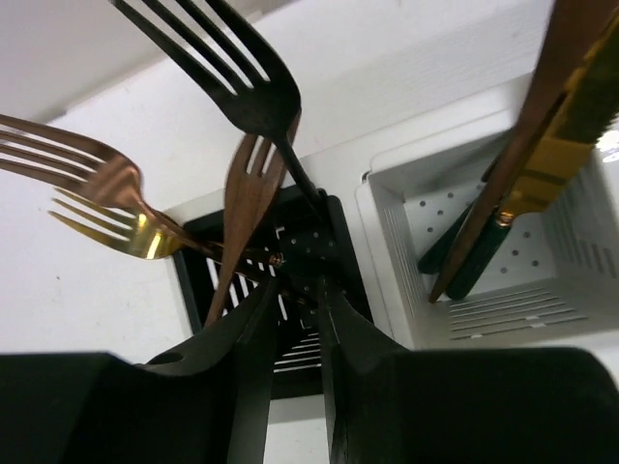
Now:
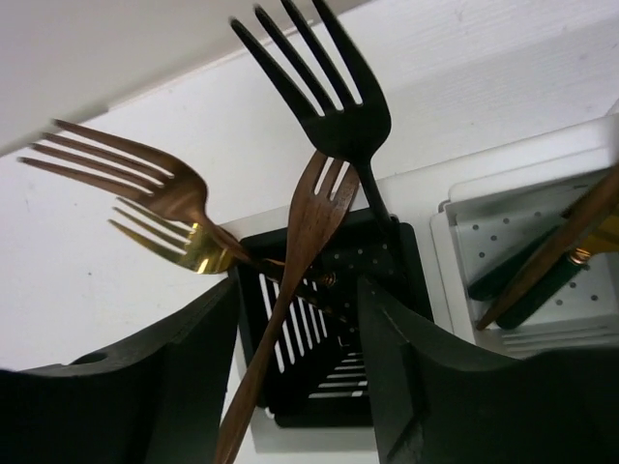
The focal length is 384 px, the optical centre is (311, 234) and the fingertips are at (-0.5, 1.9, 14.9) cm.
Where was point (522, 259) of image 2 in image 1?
[458, 227]
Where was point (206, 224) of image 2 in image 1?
[143, 209]
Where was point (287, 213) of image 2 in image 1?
[223, 194]
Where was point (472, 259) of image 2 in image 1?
[421, 234]
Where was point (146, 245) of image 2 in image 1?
[92, 235]
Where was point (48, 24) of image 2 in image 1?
out of view
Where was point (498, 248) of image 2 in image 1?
[445, 222]
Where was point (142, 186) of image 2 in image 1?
[72, 173]
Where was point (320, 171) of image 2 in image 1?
[251, 152]
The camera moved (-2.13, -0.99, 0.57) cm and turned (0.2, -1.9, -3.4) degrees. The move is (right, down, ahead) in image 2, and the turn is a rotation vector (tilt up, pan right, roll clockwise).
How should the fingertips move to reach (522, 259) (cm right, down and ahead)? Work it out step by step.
Same point in image 1: (458, 227)
Lens distortion: small
Without the rotation = (458, 227) rotated by (-0.2, 1.9, 3.4) degrees = (473, 237)
Disparity in x = 473 − 522 = -49 px
Pixels from centre = 473 − 311 = 162 px
Depth = (focal length × move right − pixels from centre × move ahead) / disparity = (384 × (-2.13) − 162 × 0.57) / (-49) = (-817.92 − 92.34) / (-49) = -910.26 / (-49) = 18.6 cm
Right of the camera ≈ 10.4 cm
Down from the camera ≈ 1.2 cm
From the fingertips = (right, down, depth) − fingertips = (10.4, 1.2, 18.6) − (-0.5, 1.9, 14.9) = (10.9, -0.7, 3.7) cm
Would closing now pinch that exact spot? no
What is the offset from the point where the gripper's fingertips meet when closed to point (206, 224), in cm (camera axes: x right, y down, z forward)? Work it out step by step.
Same point in image 1: (143, 209)
Lens distortion: small
Without the rotation = (143, 209) rotated by (-0.2, 1.9, 3.4) degrees = (160, 201)
Disparity in x = 160 − 206 = -46 px
Pixels from centre = 160 − 311 = -151 px
Depth = (focal length × move right − pixels from centre × move ahead) / disparity = (384 × (-2.13) − (-151) × 0.57) / (-46) = (-817.92 − (-86.07)) / (-46) = -731.85 / (-46) = 15.9 cm
Right of the camera = (x − centre x) × depth / focal length = (206 − 311) × 15.9 / 384 = -4.3 cm
Down from the camera = (y − centre y) × depth / focal length = (224 − 234) × 15.9 / 384 = -0.4 cm
From the fingertips = (right, down, depth) − fingertips = (-4.3, -0.4, 15.9) − (-0.5, 1.9, 14.9) = (-3.8, -2.3, 1.0) cm
Would closing now pinch that exact spot? no
